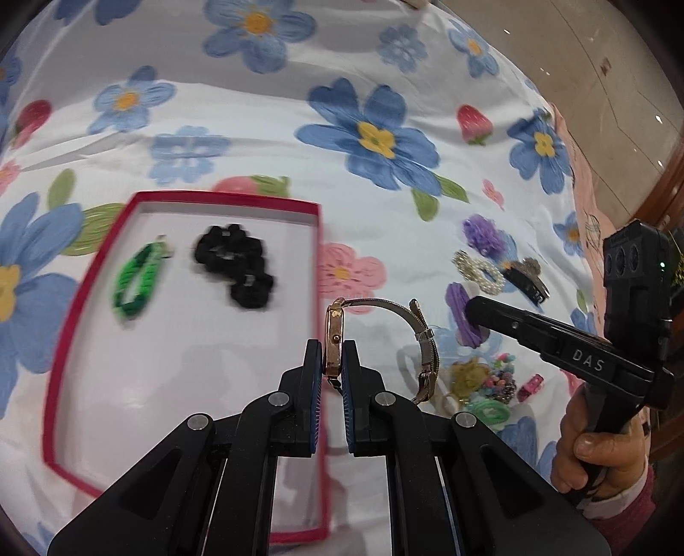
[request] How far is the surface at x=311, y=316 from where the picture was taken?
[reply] Its depth is about 0.220 metres.
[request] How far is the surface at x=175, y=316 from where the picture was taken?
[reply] Its depth is about 0.190 metres.
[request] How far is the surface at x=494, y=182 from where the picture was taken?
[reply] Its depth is about 0.520 metres.
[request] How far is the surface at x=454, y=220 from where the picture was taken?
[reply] Its depth is about 0.376 metres.
